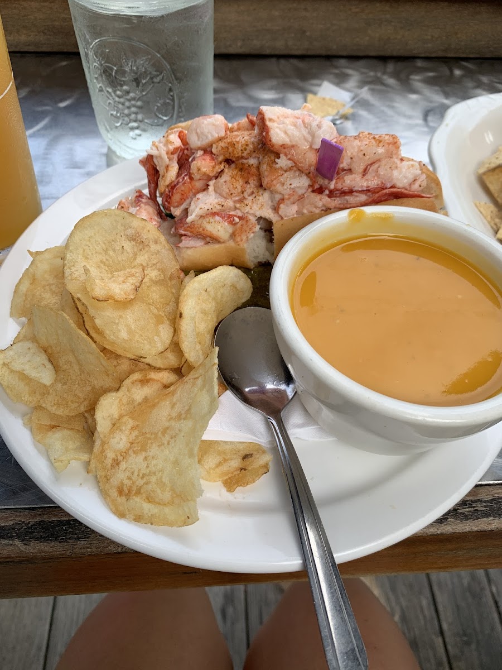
Input: I want to know how far the white napkin is from the camera. (in mm)
Output: 345mm from the camera.
Input: I want to know how far the toasted bun located at (415, 203) is from the camera. (in mm)
Output: 397mm from the camera.
Input: I want to know how far the spoon bowl located at (265, 360) is from the camera. (in mm)
Output: 356mm from the camera.
Input: I want to know how far the potato chip located at (159, 452) is from the camera. (in mm)
Output: 322mm from the camera.
Input: what length is the potato chip located at (159, 452)
(in mm)
Output: 75mm end to end.
